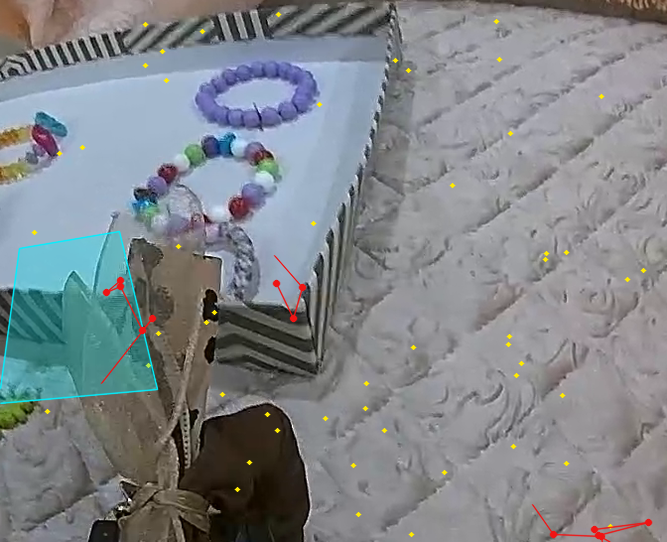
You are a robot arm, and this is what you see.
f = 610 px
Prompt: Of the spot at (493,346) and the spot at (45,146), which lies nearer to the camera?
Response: the spot at (493,346)

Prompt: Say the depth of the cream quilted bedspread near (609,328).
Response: 20.3 centimeters

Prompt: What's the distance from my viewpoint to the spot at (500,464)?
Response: 17.4 centimeters

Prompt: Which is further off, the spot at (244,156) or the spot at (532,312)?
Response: the spot at (244,156)

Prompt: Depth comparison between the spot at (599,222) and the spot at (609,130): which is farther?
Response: the spot at (609,130)

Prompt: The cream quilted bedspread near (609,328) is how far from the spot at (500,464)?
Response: 6.8 centimeters

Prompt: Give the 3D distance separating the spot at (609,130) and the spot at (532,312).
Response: 13.1 centimeters

